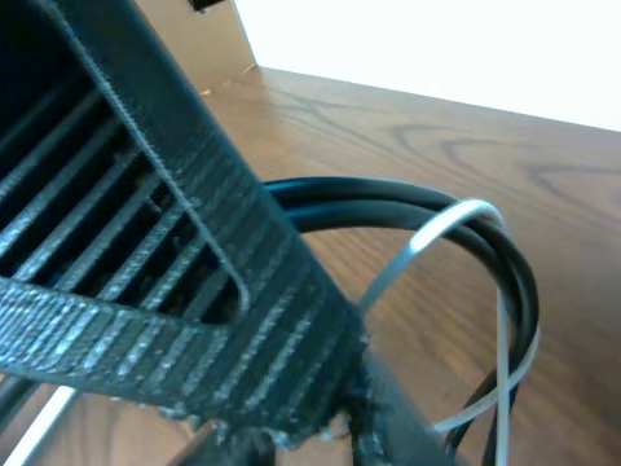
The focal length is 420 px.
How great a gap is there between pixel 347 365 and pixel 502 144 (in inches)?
20.47

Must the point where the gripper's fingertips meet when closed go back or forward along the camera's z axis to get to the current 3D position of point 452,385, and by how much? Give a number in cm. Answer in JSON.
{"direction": "forward", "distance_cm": 21.6}

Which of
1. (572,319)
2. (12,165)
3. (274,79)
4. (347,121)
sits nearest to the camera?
(12,165)

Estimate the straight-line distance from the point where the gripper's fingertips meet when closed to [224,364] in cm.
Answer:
5.5

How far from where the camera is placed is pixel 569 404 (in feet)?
0.918

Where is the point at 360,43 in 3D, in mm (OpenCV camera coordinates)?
(82, -313, 690)

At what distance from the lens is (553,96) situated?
1.636ft

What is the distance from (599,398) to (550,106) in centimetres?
36.3

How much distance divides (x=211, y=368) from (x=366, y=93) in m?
0.715

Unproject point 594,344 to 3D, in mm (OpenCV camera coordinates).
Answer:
(205, 81, 303)

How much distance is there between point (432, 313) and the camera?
0.360 meters

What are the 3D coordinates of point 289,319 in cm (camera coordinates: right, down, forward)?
(-0.2, 1.0, 4.8)

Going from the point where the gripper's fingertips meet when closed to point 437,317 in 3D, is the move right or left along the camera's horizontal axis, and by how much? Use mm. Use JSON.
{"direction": "right", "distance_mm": 109}

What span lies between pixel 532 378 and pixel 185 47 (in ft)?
2.832

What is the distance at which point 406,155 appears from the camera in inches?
21.29

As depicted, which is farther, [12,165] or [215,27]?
[215,27]

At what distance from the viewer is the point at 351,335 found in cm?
5.0

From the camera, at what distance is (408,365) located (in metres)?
0.332

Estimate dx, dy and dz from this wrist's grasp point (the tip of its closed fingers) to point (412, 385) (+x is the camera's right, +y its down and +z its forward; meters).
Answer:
(0.078, 0.081, 0.225)

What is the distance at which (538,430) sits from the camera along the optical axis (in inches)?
10.77

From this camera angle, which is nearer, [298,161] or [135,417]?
[135,417]

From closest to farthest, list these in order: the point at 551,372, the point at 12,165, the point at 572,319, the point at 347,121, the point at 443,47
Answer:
1. the point at 12,165
2. the point at 551,372
3. the point at 572,319
4. the point at 443,47
5. the point at 347,121

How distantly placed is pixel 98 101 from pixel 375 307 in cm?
35.0

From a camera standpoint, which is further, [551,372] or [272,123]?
[272,123]

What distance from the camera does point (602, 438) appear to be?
0.261 meters

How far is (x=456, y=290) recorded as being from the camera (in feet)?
1.215

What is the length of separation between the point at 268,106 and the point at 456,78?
0.345m
